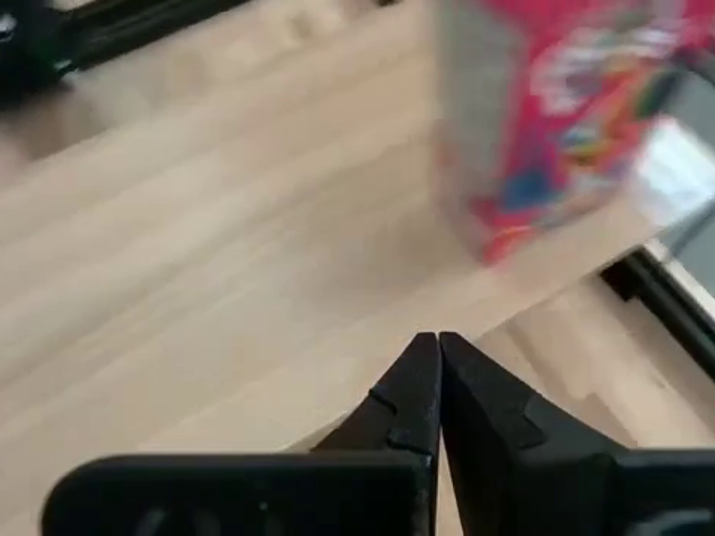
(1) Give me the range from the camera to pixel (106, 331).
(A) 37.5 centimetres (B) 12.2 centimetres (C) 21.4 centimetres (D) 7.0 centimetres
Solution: (C) 21.4 centimetres
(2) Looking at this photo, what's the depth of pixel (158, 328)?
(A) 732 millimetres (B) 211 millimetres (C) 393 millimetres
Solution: (B) 211 millimetres
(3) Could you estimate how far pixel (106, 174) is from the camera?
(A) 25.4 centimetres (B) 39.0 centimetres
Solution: (A) 25.4 centimetres
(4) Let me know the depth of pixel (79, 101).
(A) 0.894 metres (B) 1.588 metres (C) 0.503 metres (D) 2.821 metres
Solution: (C) 0.503 metres
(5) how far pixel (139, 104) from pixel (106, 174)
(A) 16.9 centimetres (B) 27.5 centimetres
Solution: (B) 27.5 centimetres
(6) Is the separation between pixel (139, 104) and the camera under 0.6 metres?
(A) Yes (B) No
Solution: (A) Yes
